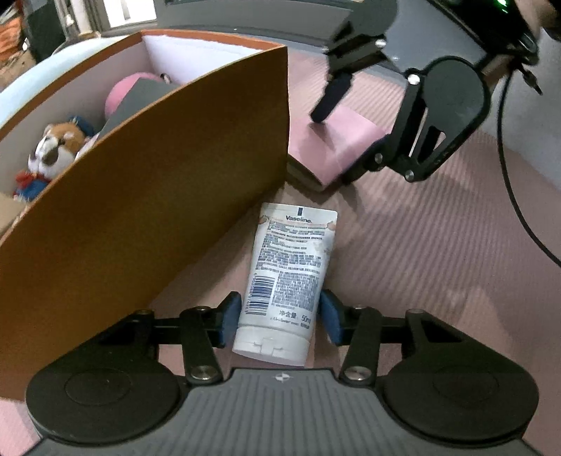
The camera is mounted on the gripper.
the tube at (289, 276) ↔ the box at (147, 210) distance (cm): 7.8
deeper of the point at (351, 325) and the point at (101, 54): point at (101, 54)
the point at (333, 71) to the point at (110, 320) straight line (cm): 22.5
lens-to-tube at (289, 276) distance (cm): 13.1
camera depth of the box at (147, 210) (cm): 11.3
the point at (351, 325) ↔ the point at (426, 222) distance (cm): 13.5
